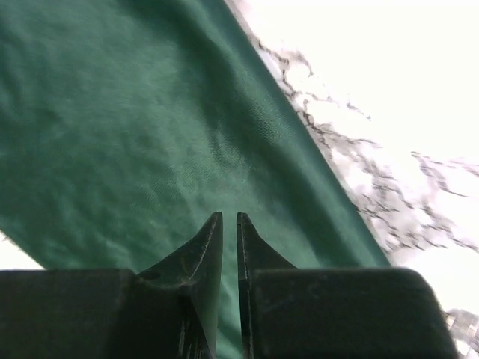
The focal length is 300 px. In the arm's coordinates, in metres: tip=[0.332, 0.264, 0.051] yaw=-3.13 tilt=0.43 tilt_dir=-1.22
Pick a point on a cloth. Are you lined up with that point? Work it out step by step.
Cloth: at (147, 121)
Where the gripper would land: (240, 187)
Offset right in the picture ≈ -0.053 m
Offset up in the picture ≈ 0.041 m
Picture right, in the arm's axes = (cos(yaw), sin(yaw)) = (cos(-3.13), sin(-3.13)) = (-1.000, -0.012)
Picture up, in the arm's axes = (-sin(yaw), cos(yaw)) = (0.012, -1.000)
Move = offset right · picture right + offset up · picture up = -0.053 · (-1.000, -0.012) + 0.041 · (0.012, -1.000) = (0.053, -0.040) m
New position = tip + move = (0.332, 0.264) + (0.053, -0.040) = (0.385, 0.224) m
Distance to move = √(0.053² + (-0.040)²) = 0.066 m
Lined up (within 0.02 m)? 0.066 ≥ 0.02, so no
